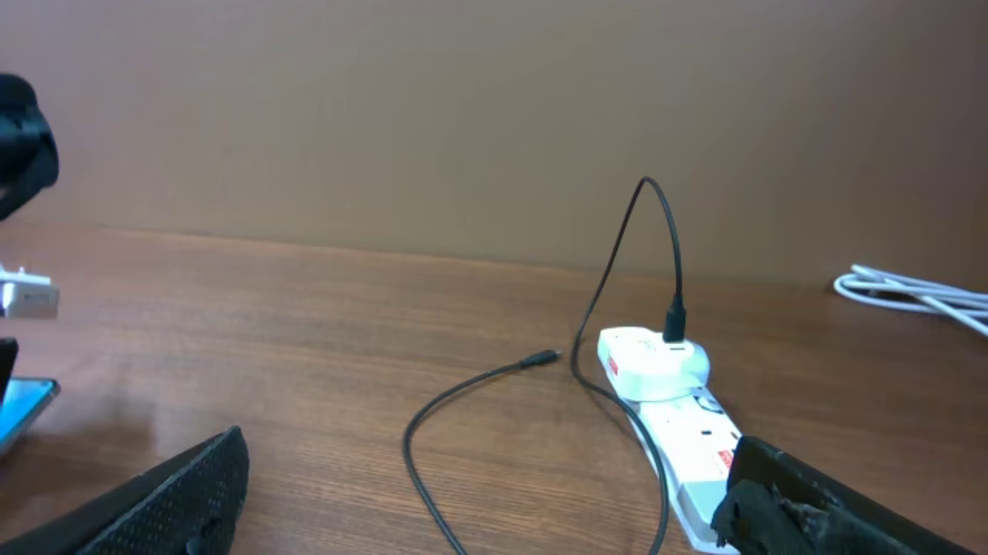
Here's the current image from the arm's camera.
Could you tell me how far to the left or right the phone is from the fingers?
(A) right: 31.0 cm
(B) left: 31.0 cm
(B)

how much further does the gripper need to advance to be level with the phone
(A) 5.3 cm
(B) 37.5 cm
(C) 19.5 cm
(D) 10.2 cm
(C)

